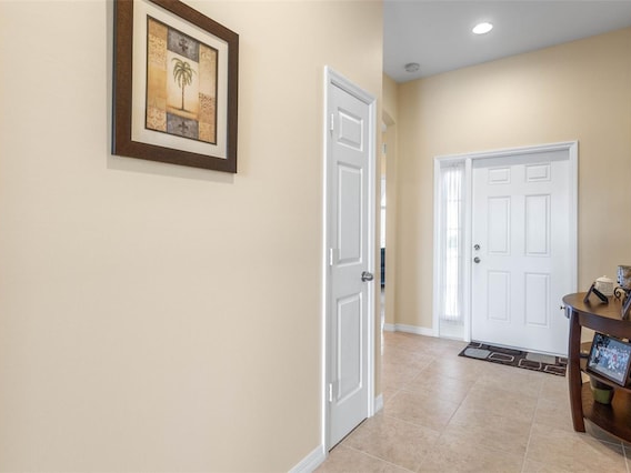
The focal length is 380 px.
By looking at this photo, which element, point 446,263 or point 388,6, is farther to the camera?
point 446,263

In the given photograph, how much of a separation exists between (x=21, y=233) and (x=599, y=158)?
4.12 meters

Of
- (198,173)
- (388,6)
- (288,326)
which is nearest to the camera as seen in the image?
(198,173)

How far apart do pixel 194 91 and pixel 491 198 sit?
3.49m

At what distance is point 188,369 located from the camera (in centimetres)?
132

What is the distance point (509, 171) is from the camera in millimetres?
3837

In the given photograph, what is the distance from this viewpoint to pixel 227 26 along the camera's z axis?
4.76 ft

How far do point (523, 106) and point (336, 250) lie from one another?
113 inches

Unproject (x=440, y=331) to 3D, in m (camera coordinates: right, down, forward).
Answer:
(1.43, 1.08, 4.27)

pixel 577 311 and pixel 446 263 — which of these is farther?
pixel 446 263

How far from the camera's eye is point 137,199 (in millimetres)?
1165

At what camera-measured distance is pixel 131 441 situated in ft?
3.85

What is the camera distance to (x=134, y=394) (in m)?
1.18

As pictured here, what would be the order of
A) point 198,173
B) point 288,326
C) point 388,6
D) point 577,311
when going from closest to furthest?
1. point 198,173
2. point 288,326
3. point 577,311
4. point 388,6

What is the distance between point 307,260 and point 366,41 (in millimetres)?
1472

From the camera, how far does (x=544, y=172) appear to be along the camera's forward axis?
3644 mm

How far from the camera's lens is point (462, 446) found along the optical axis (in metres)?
2.10

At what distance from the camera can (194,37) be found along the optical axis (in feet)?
4.23

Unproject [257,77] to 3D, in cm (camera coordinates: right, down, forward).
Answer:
(-24, -67, 160)

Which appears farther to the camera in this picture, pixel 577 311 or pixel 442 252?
pixel 442 252

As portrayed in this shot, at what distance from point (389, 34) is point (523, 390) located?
3.19m

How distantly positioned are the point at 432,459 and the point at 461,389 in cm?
100

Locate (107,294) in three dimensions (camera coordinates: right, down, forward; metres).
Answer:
(-0.60, 0.17, 1.10)
